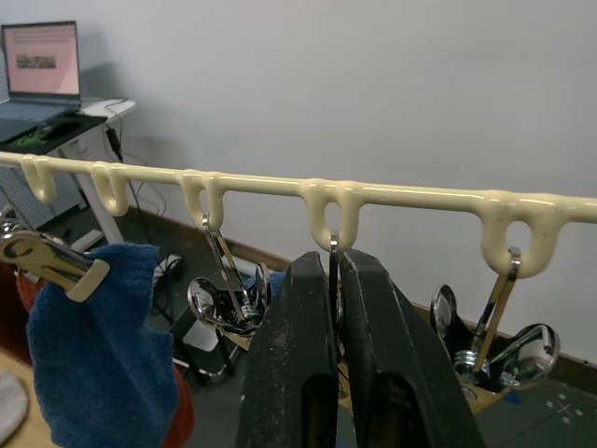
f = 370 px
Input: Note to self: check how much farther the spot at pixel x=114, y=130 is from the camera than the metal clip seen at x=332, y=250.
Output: 86.6 cm.
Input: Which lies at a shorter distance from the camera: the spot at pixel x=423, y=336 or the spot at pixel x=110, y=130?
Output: The spot at pixel x=423, y=336.
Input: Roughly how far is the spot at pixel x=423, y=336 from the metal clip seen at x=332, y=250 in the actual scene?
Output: 4.0 cm.
